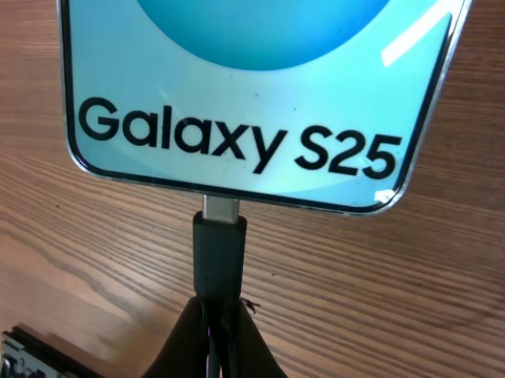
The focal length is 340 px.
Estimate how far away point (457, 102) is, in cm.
21.7
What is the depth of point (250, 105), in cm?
6.2
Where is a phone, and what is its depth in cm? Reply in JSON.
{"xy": [256, 100], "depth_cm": 6.1}
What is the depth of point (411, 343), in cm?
24.1
